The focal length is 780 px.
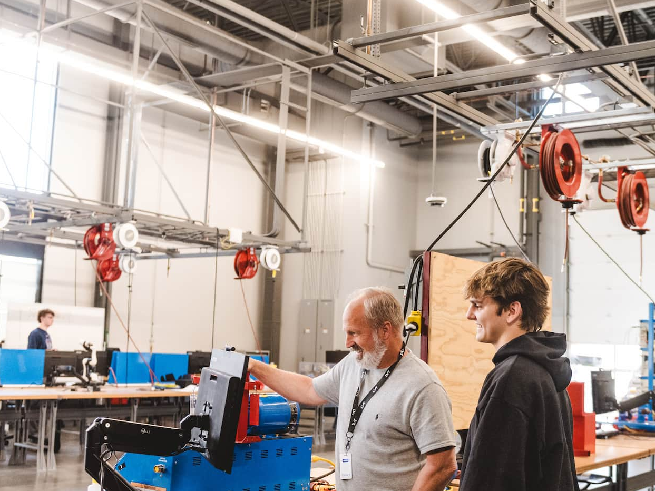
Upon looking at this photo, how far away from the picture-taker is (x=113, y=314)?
1344 cm

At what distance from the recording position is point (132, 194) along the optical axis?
9.81m

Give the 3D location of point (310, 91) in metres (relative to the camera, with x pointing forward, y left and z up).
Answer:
(11.08, 0.24, 2.19)

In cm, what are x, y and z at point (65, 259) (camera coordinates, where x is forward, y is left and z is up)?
(1302, 433, -23)

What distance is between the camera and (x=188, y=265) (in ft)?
49.4

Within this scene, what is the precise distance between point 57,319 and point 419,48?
6.98 meters

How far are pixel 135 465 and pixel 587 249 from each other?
13.9 m

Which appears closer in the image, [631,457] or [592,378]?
[631,457]

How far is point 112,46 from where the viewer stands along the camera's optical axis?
1307cm

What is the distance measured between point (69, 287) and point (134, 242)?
3993 millimetres

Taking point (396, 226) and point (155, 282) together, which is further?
point (396, 226)

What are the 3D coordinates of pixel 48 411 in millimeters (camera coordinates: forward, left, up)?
(8882, 3142, -1874)

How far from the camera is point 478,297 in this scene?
7.00 ft

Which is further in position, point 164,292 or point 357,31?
point 164,292

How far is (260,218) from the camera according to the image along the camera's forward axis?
1646cm

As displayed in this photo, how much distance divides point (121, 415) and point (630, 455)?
658cm

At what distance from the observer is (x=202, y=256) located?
12.5 m

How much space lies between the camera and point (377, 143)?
16409 mm

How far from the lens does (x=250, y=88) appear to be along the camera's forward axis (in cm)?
1438

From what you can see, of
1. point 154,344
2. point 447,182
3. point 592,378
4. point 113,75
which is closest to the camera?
point 592,378

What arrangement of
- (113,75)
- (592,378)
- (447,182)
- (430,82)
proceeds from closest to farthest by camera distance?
(430,82) → (592,378) → (113,75) → (447,182)

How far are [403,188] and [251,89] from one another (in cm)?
428

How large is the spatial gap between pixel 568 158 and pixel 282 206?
563cm
